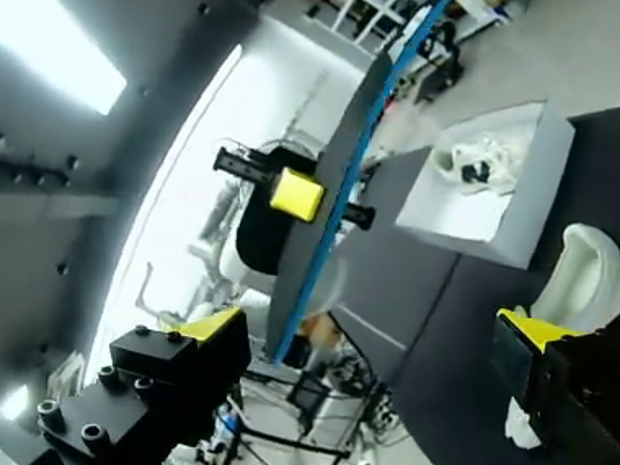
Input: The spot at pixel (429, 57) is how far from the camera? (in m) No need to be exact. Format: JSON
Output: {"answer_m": 3.64}
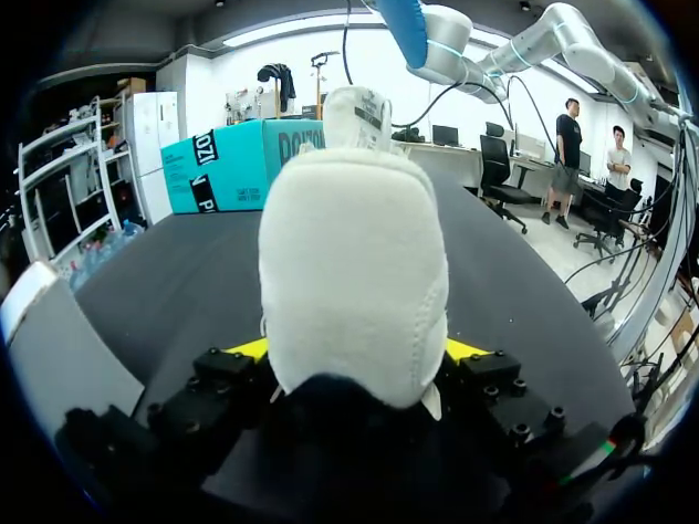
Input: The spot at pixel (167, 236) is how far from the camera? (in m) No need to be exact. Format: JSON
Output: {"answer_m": 0.32}
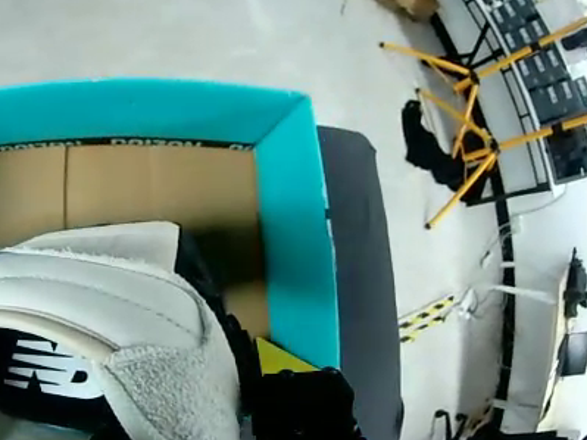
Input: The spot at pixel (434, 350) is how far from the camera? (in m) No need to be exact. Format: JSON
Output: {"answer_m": 1.74}
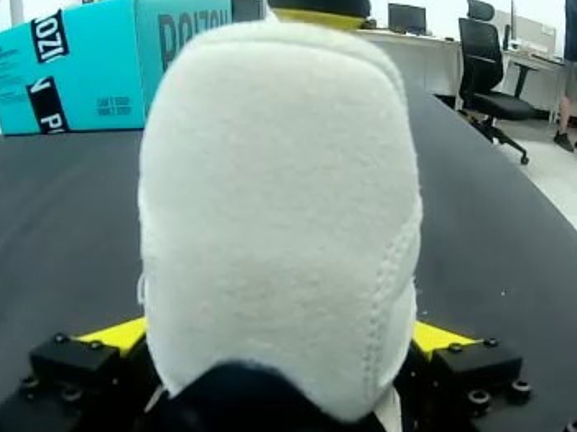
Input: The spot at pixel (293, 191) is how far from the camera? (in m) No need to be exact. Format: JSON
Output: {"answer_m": 0.05}
